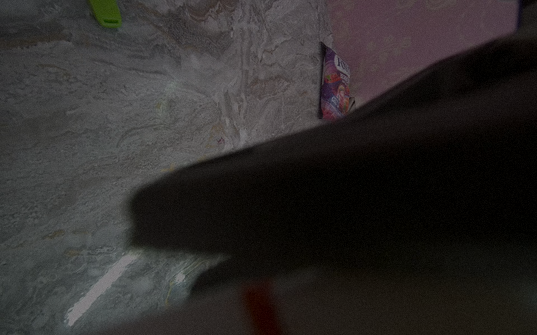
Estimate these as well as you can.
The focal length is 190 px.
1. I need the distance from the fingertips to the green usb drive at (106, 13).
Close to 222 mm.
